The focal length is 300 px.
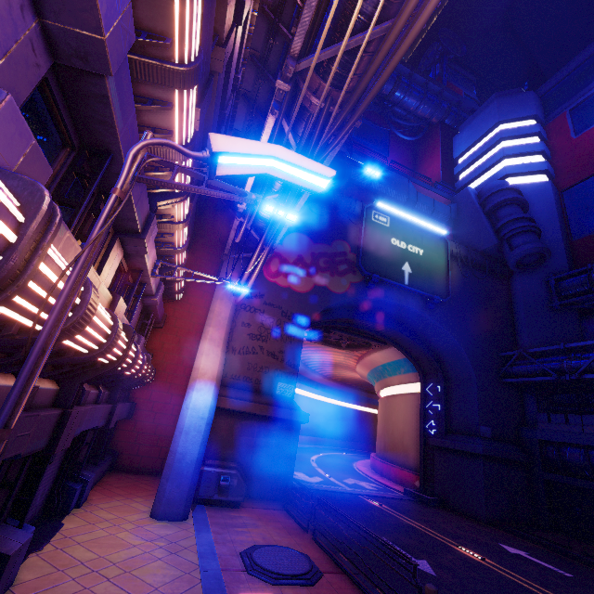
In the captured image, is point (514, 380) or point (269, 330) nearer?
point (269, 330)

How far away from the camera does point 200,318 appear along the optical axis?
1734cm

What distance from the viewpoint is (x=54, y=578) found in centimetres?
572

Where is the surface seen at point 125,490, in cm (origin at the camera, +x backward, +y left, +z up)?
(-1138, 656, -741)

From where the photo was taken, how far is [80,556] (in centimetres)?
660

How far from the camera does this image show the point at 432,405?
929 inches

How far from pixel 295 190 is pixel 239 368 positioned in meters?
10.2

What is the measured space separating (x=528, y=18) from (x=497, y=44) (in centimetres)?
616

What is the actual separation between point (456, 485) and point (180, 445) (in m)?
18.8

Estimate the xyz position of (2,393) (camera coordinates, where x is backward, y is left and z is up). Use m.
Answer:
(-4.05, 4.02, -1.32)

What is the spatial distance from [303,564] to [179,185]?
31.9 feet

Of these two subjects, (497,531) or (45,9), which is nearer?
(45,9)

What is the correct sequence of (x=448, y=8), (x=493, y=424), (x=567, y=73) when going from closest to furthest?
(x=493, y=424) < (x=567, y=73) < (x=448, y=8)

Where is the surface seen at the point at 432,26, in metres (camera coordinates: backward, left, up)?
(-60.97, -27.91, 55.54)

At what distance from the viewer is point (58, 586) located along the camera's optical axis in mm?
5539

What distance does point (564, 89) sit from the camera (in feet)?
98.3

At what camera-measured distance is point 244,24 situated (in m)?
14.5

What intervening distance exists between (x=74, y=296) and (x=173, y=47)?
15.7 ft

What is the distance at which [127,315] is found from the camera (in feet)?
35.9

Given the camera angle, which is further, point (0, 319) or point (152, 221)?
point (152, 221)

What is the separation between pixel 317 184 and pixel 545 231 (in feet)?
102

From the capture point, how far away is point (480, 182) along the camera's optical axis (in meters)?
32.7

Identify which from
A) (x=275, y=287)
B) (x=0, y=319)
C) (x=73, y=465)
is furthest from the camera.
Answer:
(x=275, y=287)
